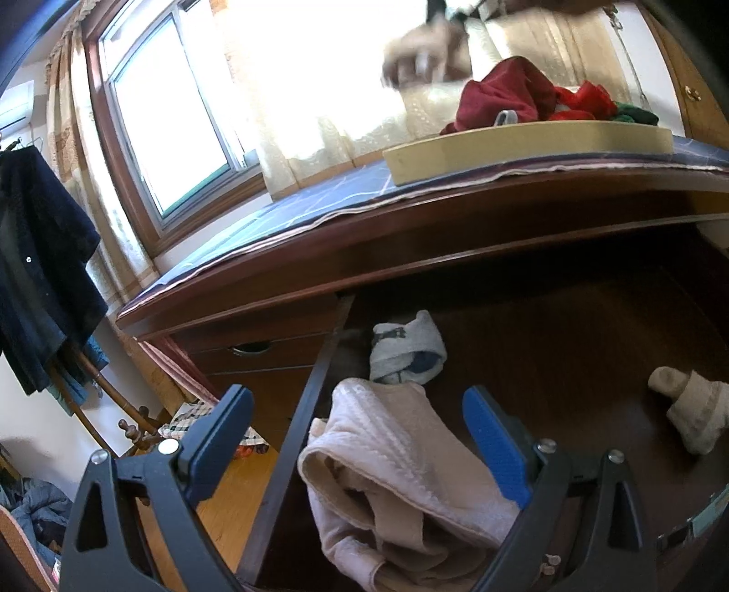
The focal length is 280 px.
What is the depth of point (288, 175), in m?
0.723
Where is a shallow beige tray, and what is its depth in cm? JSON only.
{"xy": [524, 146], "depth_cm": 15.7}
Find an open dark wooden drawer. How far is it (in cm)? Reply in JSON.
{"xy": [569, 318], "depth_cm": 21.9}
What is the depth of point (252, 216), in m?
0.589
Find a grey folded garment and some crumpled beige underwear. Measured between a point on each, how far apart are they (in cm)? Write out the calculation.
Grey folded garment: at (406, 347), depth ≈ 21.4 cm
Crumpled beige underwear: at (400, 463), depth ≈ 9.1 cm
Difference in the image plane ≈ 3.6 cm
Depth difference = 21.4 − 9.1 = 12.3 cm
Total distance = √(difference in the image plane² + depth difference²) = √(3.6² + 12.3²) = 12.8 cm
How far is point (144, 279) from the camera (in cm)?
99.7
